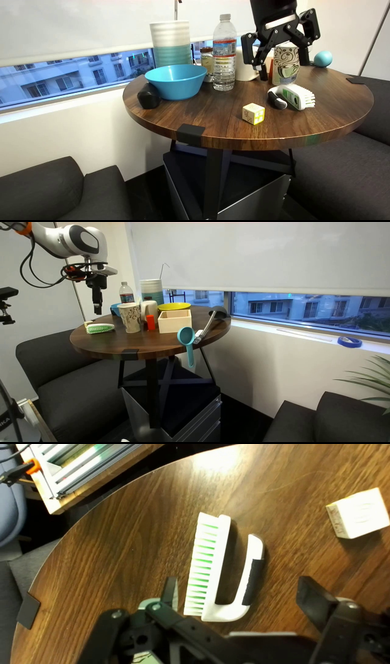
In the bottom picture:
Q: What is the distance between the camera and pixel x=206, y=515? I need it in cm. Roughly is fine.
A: 21 centimetres
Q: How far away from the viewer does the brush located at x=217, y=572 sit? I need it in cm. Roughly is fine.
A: 20 centimetres
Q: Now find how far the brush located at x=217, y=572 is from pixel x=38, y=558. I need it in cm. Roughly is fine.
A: 110 centimetres
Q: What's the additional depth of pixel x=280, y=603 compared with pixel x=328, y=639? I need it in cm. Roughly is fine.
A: 15 centimetres
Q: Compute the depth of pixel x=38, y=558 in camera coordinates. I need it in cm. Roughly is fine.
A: 102 centimetres
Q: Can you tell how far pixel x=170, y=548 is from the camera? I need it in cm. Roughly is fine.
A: 25 centimetres
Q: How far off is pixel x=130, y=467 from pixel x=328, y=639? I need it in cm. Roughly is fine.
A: 60 centimetres
